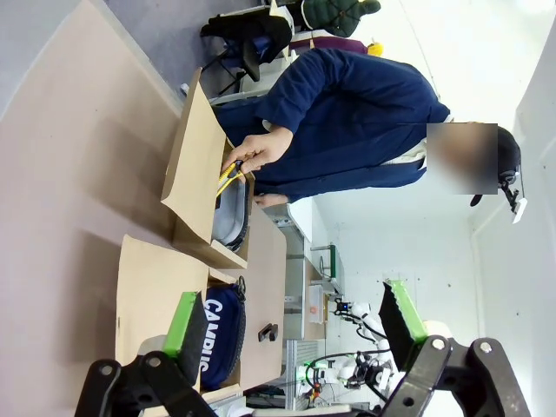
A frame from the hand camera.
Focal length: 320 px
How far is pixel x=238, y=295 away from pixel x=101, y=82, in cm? Roughly 48.4 centimeters.
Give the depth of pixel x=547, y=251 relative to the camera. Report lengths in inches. Roughly 68.9 inches.
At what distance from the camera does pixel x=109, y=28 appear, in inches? Roughly 16.1 inches.
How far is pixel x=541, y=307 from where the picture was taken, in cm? Roughly 170.9 centimeters.
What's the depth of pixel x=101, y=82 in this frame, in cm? Roughly 40.6 centimeters.
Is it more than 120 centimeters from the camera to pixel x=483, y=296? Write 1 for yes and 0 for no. 1
